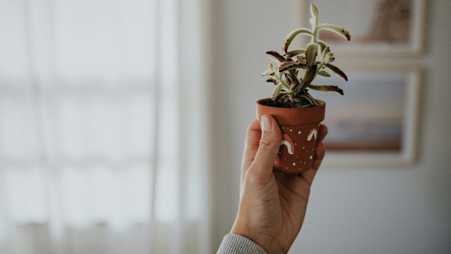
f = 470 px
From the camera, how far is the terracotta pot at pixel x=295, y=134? 0.468 m.
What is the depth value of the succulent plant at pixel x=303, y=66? 0.447 m.
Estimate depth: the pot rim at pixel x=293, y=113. 0.457 m.
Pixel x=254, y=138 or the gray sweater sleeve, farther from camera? Pixel x=254, y=138.
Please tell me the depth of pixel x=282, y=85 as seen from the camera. 0.476 m.
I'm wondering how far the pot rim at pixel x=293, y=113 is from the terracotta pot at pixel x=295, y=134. 0.024 m.
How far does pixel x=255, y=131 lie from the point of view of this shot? 0.542 m.
